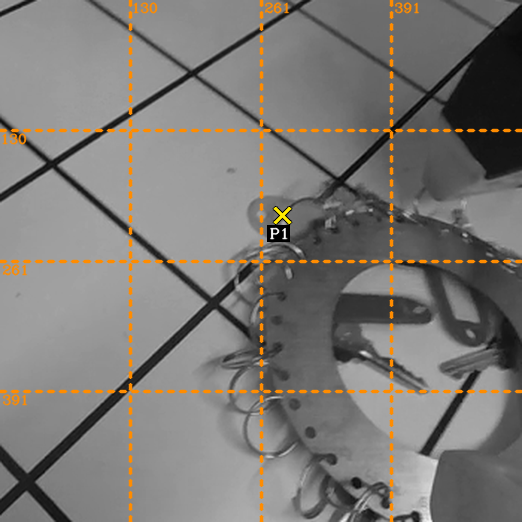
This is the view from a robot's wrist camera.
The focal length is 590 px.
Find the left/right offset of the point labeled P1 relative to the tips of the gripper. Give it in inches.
Right 1.7 inches
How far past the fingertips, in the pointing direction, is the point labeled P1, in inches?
7.5 inches
